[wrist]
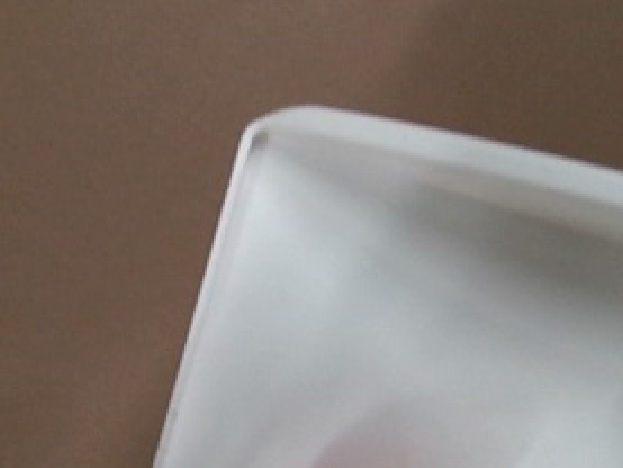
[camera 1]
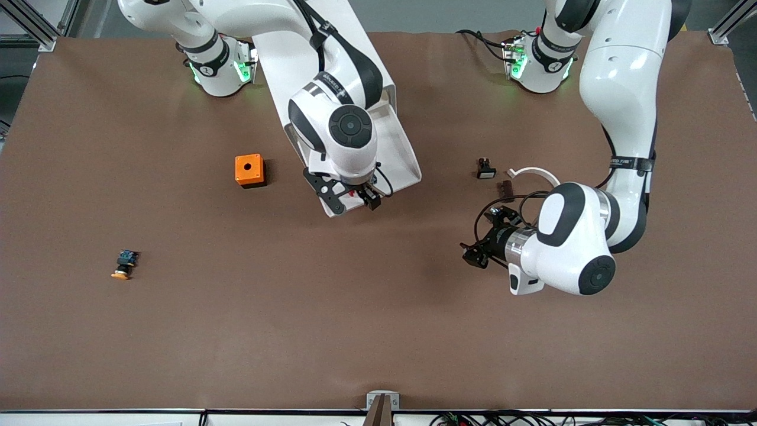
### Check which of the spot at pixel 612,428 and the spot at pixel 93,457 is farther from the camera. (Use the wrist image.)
the spot at pixel 93,457

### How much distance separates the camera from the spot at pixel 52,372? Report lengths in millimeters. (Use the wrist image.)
309 millimetres

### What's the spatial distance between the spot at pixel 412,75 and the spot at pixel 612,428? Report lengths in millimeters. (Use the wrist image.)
168 millimetres

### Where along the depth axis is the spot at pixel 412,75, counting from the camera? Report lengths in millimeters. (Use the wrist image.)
316 millimetres

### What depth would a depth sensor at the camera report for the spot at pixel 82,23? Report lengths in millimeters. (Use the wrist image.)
304 millimetres

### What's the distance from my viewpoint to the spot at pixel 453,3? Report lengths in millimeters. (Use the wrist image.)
316 millimetres

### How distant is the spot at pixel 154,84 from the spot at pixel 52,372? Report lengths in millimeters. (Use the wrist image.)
107 millimetres

